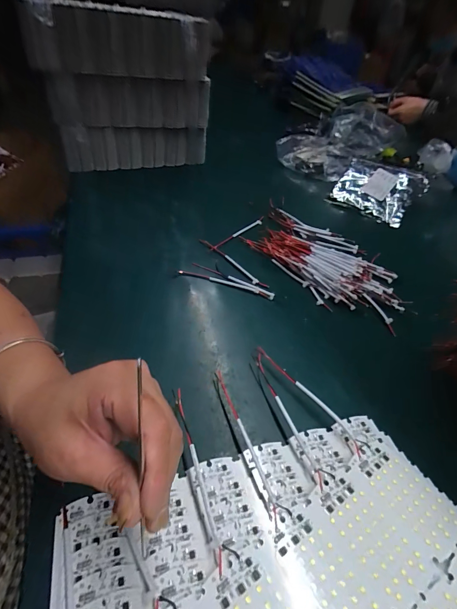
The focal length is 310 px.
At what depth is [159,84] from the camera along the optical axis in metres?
0.553

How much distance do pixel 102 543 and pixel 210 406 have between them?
137 millimetres

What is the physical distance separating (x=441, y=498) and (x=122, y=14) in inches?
29.31

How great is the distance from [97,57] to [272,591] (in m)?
0.723

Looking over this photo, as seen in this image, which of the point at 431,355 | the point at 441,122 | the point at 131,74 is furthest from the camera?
the point at 441,122

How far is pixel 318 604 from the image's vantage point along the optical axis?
0.205m

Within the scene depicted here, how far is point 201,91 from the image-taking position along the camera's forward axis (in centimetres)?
60.9

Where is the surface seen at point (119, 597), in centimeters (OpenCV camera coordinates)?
(-7.3, 19.9, 21.4)

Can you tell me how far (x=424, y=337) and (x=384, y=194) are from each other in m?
0.371

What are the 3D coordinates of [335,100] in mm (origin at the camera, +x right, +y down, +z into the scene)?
(324, -609, 921)

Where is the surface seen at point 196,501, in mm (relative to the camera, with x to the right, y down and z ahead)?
(-26, 164, 261)

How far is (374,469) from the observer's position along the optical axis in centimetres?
27.5

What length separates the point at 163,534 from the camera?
9.56 inches

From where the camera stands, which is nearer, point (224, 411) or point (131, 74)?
point (224, 411)

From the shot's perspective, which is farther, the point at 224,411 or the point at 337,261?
the point at 337,261

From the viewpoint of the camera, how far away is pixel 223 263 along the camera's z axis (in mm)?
483

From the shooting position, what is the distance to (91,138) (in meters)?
0.602

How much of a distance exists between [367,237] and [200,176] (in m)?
0.392

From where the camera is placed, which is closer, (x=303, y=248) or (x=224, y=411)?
(x=224, y=411)

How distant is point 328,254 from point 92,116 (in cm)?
50.6

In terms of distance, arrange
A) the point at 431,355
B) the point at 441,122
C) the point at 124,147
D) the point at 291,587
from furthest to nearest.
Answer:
the point at 441,122, the point at 124,147, the point at 431,355, the point at 291,587

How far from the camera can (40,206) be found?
1.052 meters

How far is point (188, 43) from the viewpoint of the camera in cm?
53.6
